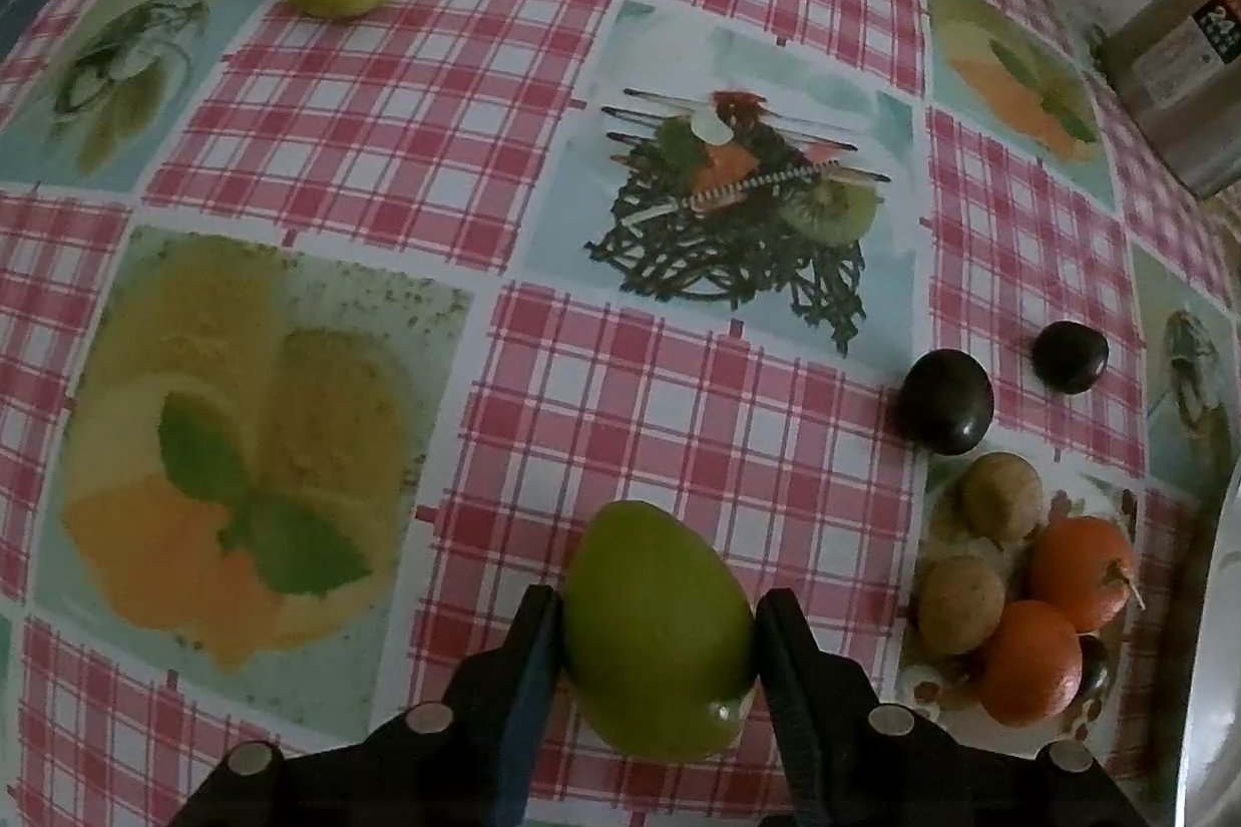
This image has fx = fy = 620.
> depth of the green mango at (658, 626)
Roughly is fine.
Around 11 cm.
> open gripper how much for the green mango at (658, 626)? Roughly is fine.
Just about 4 cm.
